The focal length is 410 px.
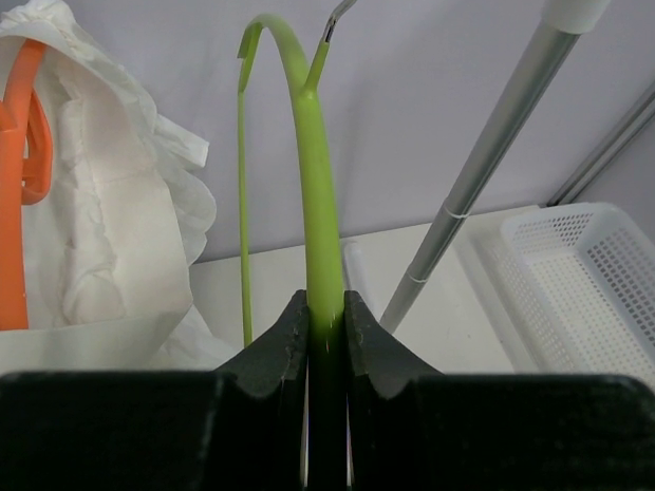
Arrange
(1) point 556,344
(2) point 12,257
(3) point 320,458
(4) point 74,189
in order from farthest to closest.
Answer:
1. (1) point 556,344
2. (4) point 74,189
3. (2) point 12,257
4. (3) point 320,458

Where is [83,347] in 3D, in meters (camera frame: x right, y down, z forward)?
(-0.081, 0.034, 0.135)

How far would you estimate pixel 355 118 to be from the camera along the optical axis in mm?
507

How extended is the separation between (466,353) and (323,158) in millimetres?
573

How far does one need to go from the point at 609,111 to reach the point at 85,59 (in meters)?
0.740

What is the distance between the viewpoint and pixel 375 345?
9.2 centimetres

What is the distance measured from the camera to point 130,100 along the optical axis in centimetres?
22.8

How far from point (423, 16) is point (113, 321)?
1.356 feet

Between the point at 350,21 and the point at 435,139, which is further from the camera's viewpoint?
the point at 435,139

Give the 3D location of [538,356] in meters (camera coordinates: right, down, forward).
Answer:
(0.334, 0.176, 0.643)

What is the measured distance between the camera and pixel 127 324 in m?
0.150

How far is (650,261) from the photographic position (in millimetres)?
670

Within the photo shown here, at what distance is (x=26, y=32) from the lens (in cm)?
19.4

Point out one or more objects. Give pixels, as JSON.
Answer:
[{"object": "green hanger", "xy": [314, 185]}, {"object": "orange hanger", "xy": [18, 174]}]

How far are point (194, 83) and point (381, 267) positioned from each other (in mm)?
423

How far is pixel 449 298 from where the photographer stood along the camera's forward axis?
68.7cm

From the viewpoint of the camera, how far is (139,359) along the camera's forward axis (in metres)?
0.158

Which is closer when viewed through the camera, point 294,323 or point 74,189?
point 294,323
